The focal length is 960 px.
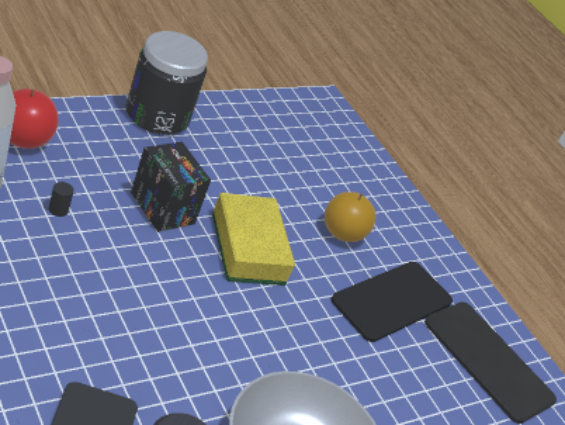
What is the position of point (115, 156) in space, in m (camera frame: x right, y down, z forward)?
(-0.199, -0.066, 1.135)

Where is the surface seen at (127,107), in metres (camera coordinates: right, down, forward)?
(-0.195, -0.132, 1.195)

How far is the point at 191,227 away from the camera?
108.7 cm

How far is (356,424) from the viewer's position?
924mm

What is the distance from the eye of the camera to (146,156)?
1052 mm

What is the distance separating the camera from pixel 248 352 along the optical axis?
0.976 metres

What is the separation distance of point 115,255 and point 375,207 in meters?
0.369

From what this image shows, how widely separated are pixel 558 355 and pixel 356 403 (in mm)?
1273

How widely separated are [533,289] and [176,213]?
136.9cm

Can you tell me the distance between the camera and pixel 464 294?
1157 millimetres

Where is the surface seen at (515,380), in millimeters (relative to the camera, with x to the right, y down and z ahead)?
(257, 185, 1063)

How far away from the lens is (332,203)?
1.136 meters

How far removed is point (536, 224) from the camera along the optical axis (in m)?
2.422

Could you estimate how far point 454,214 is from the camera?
92.08 inches

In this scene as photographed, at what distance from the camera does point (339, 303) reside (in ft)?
3.487
